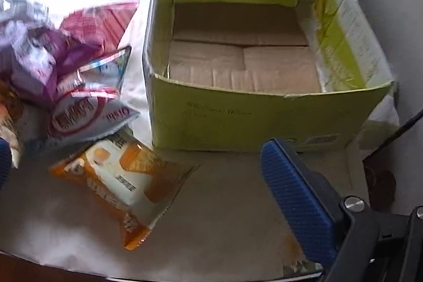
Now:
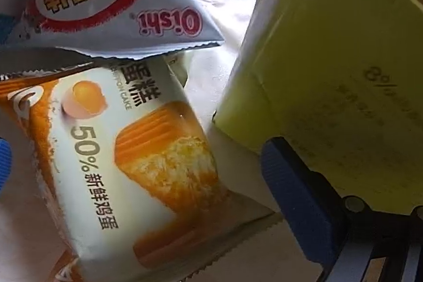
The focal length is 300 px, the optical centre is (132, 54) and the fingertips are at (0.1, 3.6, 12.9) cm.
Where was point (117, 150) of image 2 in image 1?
[122, 165]
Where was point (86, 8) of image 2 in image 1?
[81, 122]
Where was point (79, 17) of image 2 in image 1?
[80, 126]
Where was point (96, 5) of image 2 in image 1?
[86, 119]
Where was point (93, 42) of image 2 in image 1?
[91, 134]
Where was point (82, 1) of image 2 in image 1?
[78, 119]
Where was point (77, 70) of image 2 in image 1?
[89, 146]
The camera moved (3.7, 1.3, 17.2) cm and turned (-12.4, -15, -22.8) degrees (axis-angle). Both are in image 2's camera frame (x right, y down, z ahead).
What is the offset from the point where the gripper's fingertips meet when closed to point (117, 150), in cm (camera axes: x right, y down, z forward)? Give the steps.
In image 1: (122, 165)
Lens distortion: too large to triangulate
Depth by eye ≈ 10.0 cm
Right of the camera = (x − centre x) × depth / focal length = (117 − 132) × 10.0 / 300 = -0.5 cm
Down from the camera = (y − centre y) × depth / focal length = (150 − 54) × 10.0 / 300 = 3.2 cm
From the fingertips = (right, down, depth) − fingertips = (-0.5, 3.2, 10.0) − (0.1, 3.6, 12.9) = (-0.6, -0.4, -2.9) cm
Is that point where the fingertips would close? maybe
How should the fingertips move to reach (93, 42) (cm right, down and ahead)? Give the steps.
In image 1: (91, 134)
Lens distortion: small
With the camera's turn undone = (91, 134) rotated by (12.4, 15, 22.8) degrees = (154, 62)
Shift in x = 154 − 93 = 61 px
Pixels from centre = 154 − 132 = 22 px
Depth = (focal length × move right − pixels from centre × move ahead) / shift = (300 × 3.7 − 22 × 17.2) / 61 = (1110 − 378.4) / 61 = 731.6 / 61 = 12.0 cm
Right of the camera = (x − centre x) × depth / focal length = (93 − 132) × 12.0 / 300 = -1.6 cm
Down from the camera = (y − centre y) × depth / focal length = (42 − 54) × 12.0 / 300 = -0.5 cm
From the fingertips = (right, down, depth) − fingertips = (-1.6, -0.5, 12.0) − (0.1, 3.6, 12.9) = (-1.7, -4.1, -0.9) cm
Is that point where the fingertips would close? no
